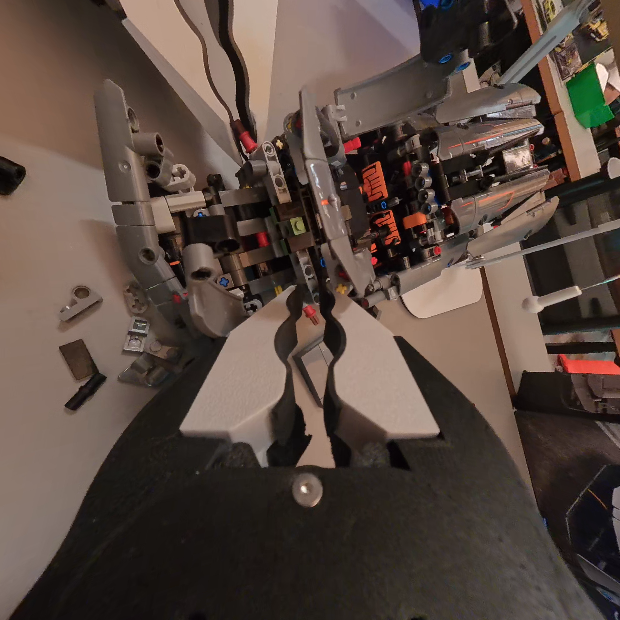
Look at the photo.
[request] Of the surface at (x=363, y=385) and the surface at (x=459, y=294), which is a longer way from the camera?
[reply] The surface at (x=459, y=294)
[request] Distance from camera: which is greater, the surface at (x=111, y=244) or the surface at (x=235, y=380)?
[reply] The surface at (x=111, y=244)
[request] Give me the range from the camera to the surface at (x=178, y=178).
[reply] About 11.7 centimeters
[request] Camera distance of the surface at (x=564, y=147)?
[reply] About 114.9 centimeters
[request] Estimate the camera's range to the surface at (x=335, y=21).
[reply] About 25.4 centimeters
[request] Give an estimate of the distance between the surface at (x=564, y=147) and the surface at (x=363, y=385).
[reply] About 171.2 centimeters
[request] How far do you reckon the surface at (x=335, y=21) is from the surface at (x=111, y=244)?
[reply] About 30.5 centimeters
